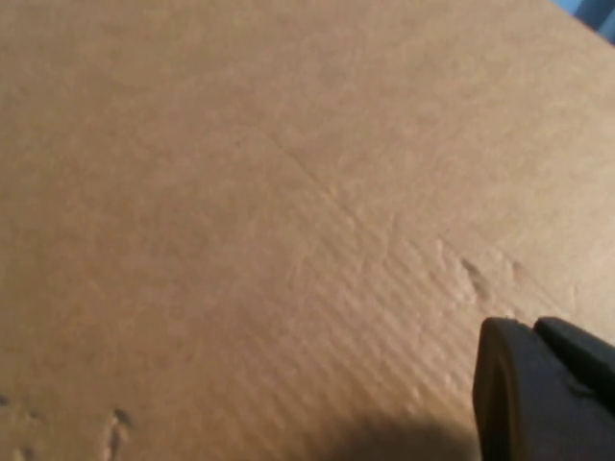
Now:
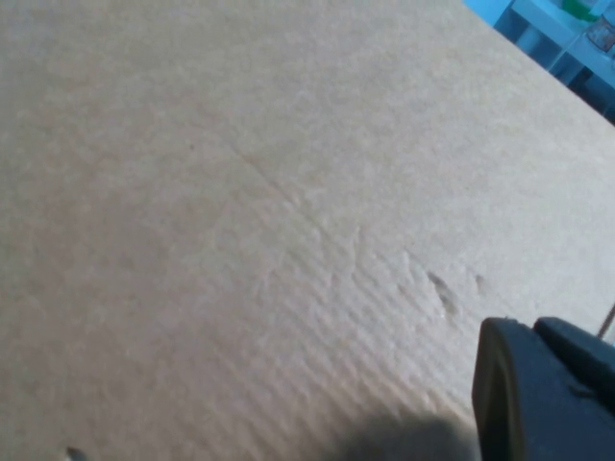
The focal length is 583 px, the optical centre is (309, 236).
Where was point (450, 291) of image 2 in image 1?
[483, 278]
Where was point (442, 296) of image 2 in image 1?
[474, 282]
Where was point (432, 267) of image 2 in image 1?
[467, 254]
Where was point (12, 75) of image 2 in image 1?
[82, 85]
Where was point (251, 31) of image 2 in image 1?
[301, 28]
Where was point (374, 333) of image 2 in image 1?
[400, 317]
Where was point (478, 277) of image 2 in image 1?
[515, 264]
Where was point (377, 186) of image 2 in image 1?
[416, 176]
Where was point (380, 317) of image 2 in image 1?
[407, 302]
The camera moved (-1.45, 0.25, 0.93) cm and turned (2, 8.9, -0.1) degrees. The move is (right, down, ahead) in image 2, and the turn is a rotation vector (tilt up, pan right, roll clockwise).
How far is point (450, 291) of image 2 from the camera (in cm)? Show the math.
Same point in image 1: (483, 278)
Lens distortion: small
Without the rotation = (483, 278) rotated by (-2, -8.9, 0.1) degrees = (388, 297)
Parallax in x = 388 − 450 = -62 px
Pixels from centre = 388 − 309 = 79 px
Depth = (focal length × move right − pixels from centre × move ahead) / parallax = (583 × (-1.45) − 79 × 0.93) / (-62) = (-845.35 − 73.47) / (-62) = -918.82 / (-62) = 14.8 cm
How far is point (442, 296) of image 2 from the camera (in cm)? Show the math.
Same point in image 1: (474, 282)
Lens distortion: small
Without the rotation = (474, 282) rotated by (-2, -8.9, 0.1) degrees = (380, 301)
Parallax in x = 380 − 442 = -62 px
Pixels from centre = 380 − 309 = 71 px
Depth = (focal length × move right − pixels from centre × move ahead) / parallax = (583 × (-1.45) − 71 × 0.93) / (-62) = (-845.35 − 66.03) / (-62) = -911.38 / (-62) = 14.7 cm
